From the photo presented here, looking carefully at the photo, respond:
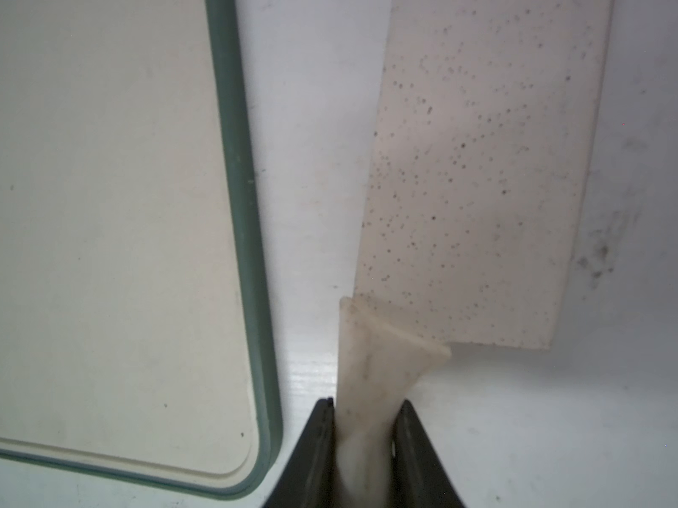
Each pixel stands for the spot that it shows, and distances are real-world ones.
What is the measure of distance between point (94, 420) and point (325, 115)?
20.9cm

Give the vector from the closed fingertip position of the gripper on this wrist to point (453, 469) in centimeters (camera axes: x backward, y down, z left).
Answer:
(-2.5, 3.6, -4.3)

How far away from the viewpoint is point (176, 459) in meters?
0.16

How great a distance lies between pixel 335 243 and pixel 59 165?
0.15 m

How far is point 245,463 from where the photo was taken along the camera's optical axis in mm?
147

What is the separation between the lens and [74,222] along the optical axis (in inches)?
6.27

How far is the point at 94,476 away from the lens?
0.18 meters

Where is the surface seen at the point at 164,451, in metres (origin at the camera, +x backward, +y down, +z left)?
(-0.165, 0.103, 0.097)

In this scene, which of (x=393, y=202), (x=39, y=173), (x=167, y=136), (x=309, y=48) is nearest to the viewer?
(x=393, y=202)

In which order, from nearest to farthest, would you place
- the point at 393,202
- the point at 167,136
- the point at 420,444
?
the point at 420,444
the point at 393,202
the point at 167,136

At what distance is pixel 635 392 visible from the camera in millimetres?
97

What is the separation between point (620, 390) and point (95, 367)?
0.826 ft

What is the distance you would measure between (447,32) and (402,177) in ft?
0.15

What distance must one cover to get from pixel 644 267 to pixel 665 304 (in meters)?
0.01

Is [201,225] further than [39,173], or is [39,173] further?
[39,173]

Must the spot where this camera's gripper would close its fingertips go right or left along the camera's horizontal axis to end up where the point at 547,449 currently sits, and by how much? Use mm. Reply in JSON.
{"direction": "right", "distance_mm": 76}

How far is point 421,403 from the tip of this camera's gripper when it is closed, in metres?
0.04

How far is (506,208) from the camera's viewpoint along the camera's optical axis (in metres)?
0.09

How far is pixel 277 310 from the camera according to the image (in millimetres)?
133

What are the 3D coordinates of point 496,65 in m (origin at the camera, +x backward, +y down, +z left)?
(-0.084, -0.054, -0.048)

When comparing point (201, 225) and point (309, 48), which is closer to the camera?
point (309, 48)

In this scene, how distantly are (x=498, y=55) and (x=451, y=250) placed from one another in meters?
0.06

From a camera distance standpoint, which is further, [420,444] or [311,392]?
[311,392]

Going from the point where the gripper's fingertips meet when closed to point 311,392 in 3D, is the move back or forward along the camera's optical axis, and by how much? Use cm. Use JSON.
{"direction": "forward", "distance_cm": 3.9}

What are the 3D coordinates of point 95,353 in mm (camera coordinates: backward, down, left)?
(-169, 52, 137)

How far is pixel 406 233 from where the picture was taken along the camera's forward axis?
91mm

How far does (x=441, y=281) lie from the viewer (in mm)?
90
